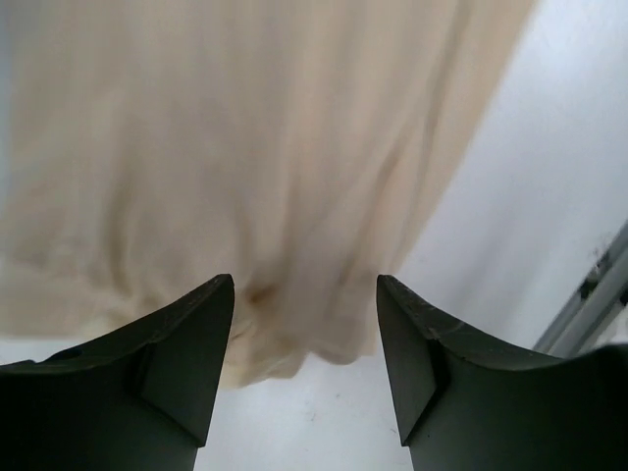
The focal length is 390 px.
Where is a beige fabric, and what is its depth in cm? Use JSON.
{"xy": [271, 142], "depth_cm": 16.2}
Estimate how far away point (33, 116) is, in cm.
18.0
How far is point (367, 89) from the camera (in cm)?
15.1
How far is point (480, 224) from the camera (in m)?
0.167
